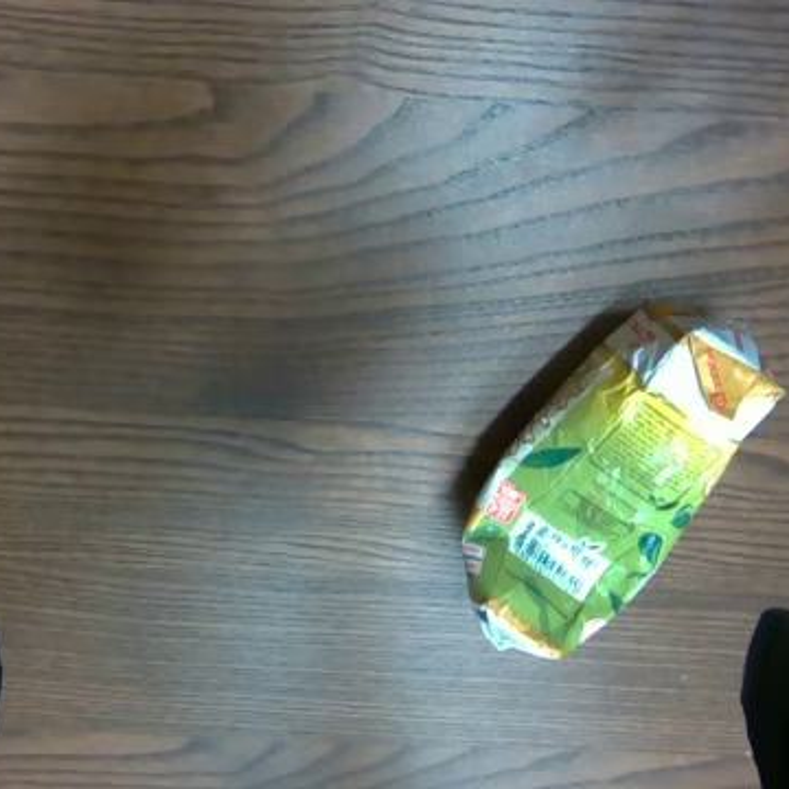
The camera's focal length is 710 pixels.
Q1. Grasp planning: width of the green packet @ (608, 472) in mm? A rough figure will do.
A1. 64mm

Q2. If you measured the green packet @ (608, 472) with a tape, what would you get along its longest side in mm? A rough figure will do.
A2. 140mm

